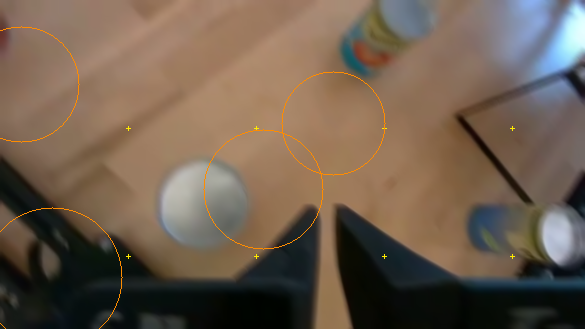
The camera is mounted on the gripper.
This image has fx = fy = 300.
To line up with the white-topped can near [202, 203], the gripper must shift left.
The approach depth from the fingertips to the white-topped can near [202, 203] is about 10.6 centimeters.
